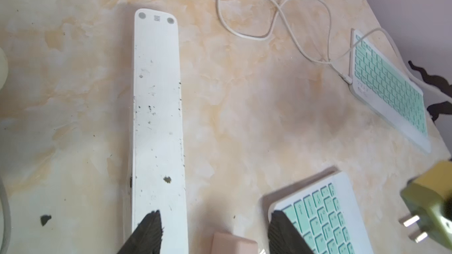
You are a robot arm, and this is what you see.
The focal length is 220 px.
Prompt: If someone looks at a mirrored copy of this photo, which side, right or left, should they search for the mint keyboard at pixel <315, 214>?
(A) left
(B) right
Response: (A)

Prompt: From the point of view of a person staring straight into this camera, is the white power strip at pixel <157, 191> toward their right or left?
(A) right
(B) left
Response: (A)

